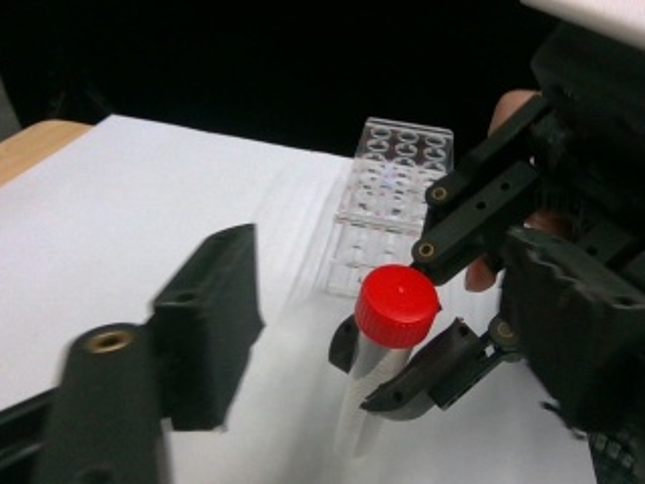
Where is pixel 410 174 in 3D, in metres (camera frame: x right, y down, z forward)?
(0.068, -0.052, 0.338)

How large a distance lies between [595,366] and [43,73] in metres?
1.53

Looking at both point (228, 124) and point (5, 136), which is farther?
point (5, 136)

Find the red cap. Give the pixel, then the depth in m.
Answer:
[398,305], 0.115 m

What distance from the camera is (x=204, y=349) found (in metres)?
0.07

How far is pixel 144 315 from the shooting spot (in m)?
0.31

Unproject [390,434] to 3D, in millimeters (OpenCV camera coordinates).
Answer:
(39, 111, 250)

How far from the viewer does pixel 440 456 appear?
0.24 m

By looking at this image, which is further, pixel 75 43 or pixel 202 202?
pixel 75 43

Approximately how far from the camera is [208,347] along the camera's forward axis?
0.232 ft

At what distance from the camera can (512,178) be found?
0.15 metres

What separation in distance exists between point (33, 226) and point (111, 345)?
0.38 meters

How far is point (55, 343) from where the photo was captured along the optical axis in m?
0.29

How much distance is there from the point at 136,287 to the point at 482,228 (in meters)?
0.26

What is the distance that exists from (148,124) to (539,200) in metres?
0.48

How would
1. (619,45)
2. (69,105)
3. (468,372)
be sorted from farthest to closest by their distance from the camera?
(69,105) > (468,372) > (619,45)

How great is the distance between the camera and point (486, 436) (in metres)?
0.25

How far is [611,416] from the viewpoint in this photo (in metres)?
0.07
